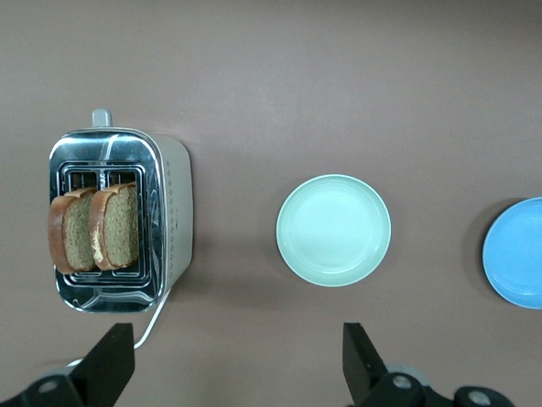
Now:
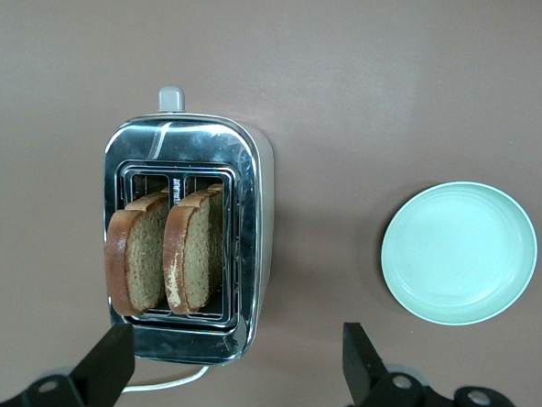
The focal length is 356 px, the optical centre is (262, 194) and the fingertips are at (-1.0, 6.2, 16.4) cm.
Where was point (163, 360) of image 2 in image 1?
[98, 311]
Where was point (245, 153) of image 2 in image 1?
[149, 154]
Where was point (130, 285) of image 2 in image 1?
[67, 248]
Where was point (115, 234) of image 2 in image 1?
[55, 211]
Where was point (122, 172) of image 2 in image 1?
[62, 171]
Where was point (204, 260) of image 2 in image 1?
[125, 232]
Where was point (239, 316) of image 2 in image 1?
[151, 273]
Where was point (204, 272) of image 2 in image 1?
[125, 241]
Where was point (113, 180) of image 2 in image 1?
[56, 176]
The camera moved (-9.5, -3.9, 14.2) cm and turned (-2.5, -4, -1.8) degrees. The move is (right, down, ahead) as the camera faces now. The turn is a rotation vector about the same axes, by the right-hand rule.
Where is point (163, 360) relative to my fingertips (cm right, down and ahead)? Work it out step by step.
In image 1: (98, 311)
Lens distortion: small
With the camera's turn undone = (98, 311) rotated by (2.5, 4, 1.8) degrees = (126, 286)
Parallax in y = 286 - 360 = -74 px
Pixels from centre = 286 - 194 = 92 px
Depth = (focal length * move down - pixels from centre * move ahead) / parallax = (356 * (-3.9) - 92 * 14.2) / (-74) = (-1388.4 - 1306.4) / (-74) = -2694.8 / (-74) = 36.4 cm
Right of the camera ≈ -10.2 cm
Down from the camera ≈ 17.2 cm
Offset = (right, down, depth) - fingertips = (-10.2, 17.2, 36.4) - (-1.0, 6.2, 16.4) = (-9.2, 11.0, 20.0) cm
Between the fingers? no
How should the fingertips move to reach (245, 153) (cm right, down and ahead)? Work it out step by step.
In image 1: (149, 154)
Lens distortion: small
With the camera's turn undone = (149, 154) rotated by (2.5, 4, 1.8) degrees = (177, 136)
Parallax in x = 177 - 245 = -68 px
Pixels from centre = 177 - 262 = -85 px
Depth = (focal length * move right - pixels from centre * move ahead) / parallax = (356 * (-9.5) - (-85) * 14.2) / (-68) = (-3382 - (-1207)) / (-68) = -2175 / (-68) = 32.0 cm
Right of the camera = (x - centre x) * depth / focal length = (245 - 262) * 32.0 / 356 = -1.5 cm
Down from the camera = (y - centre y) * depth / focal length = (153 - 194) * 32.0 / 356 = -3.7 cm
Offset = (right, down, depth) - fingertips = (-1.5, -3.7, 32.0) - (-1.0, 6.2, 16.4) = (-0.5, -9.9, 15.6) cm
Between the fingers? no
